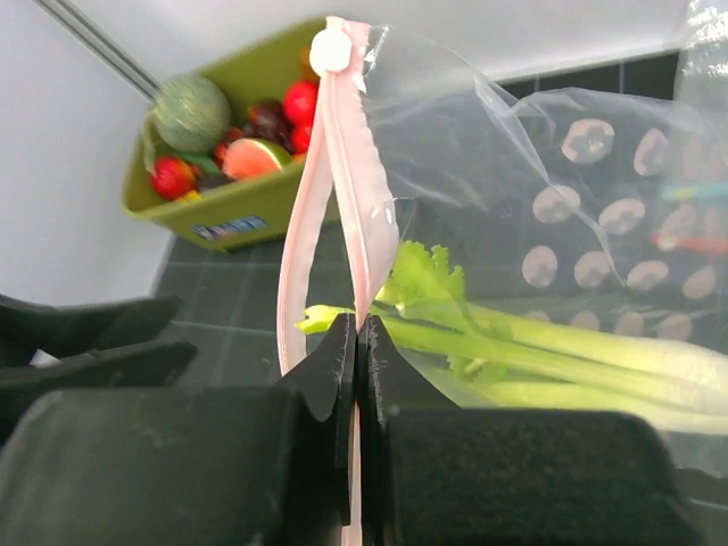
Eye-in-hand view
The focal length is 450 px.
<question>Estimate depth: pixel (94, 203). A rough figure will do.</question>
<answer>77 centimetres.</answer>
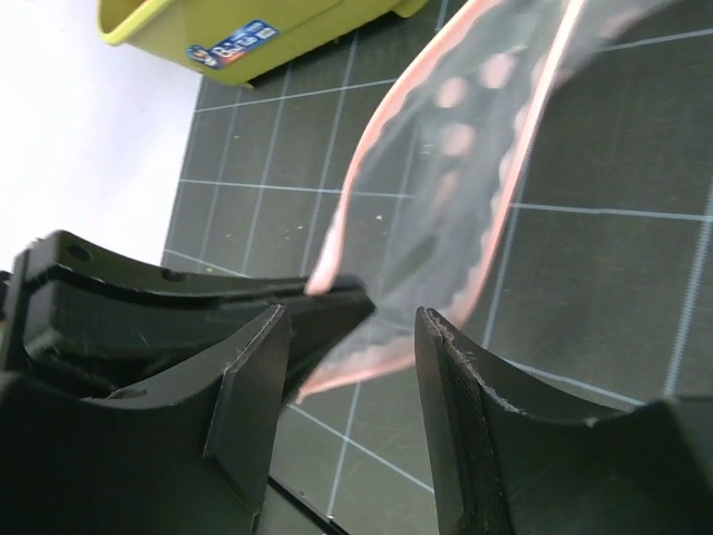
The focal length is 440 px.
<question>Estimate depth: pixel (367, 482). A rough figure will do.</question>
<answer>36 centimetres.</answer>
